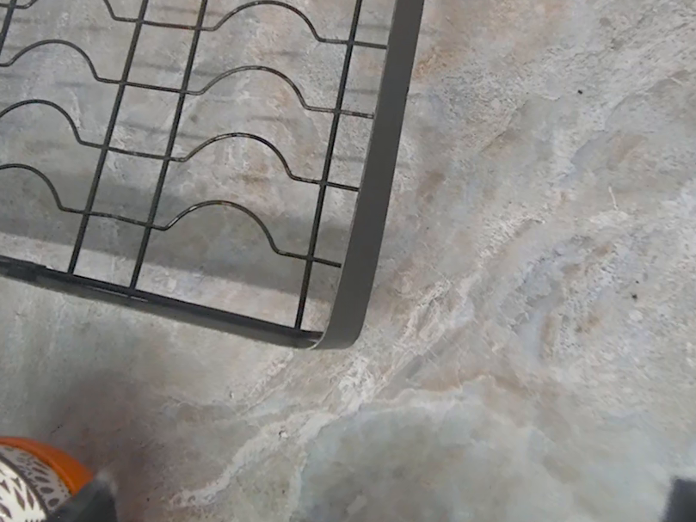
Q: The point at column 660, row 289 nearer to the lens than the point at column 271, row 150?
A. Yes
B. No
A: A
Q: Tell me the distance from the camera to the point at column 86, row 103.
A. 20.3 cm
B. 6.8 cm
C. 11.8 cm
D. 35.2 cm
A: D
Q: Please report the distance between the lens and the point at column 666, row 127.
A. 13.0 cm
B. 113.6 cm
C. 26.8 cm
D. 55.1 cm
A: C
Q: Give me the depth of the point at column 81, row 472.
A. 61.0 cm
B. 41.6 cm
C. 28.4 cm
D. 89.3 cm
A: C
Q: Is the gap between the camera and the point at column 341, row 508 smaller than 60 cm?
A. No
B. Yes
A: B
Q: Please report the distance between the lens and the point at column 458, row 287.
A. 28.8 cm
B. 53.3 cm
A: A
